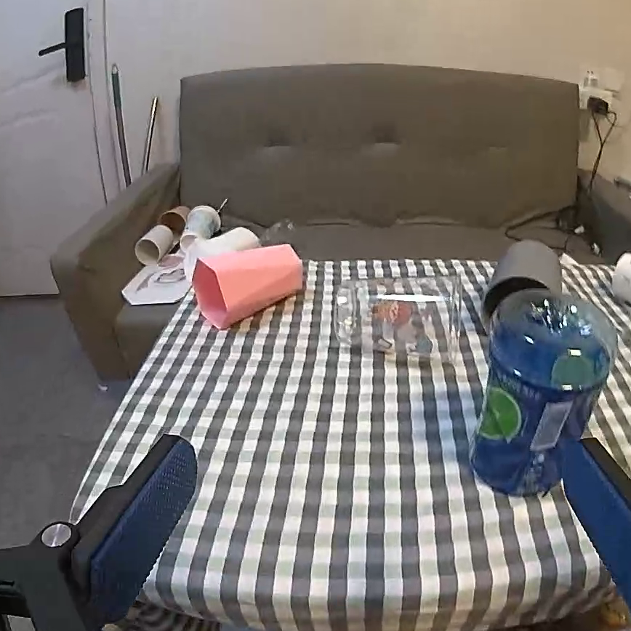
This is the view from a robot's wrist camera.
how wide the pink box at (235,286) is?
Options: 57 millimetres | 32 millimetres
57 millimetres
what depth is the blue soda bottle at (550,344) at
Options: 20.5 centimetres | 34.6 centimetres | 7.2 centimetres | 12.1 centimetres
20.5 centimetres
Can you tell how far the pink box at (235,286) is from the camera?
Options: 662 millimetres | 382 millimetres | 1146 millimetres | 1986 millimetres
382 millimetres
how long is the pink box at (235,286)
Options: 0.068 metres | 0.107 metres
0.107 metres
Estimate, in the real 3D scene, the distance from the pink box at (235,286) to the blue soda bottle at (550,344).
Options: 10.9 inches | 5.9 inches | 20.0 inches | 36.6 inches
10.9 inches
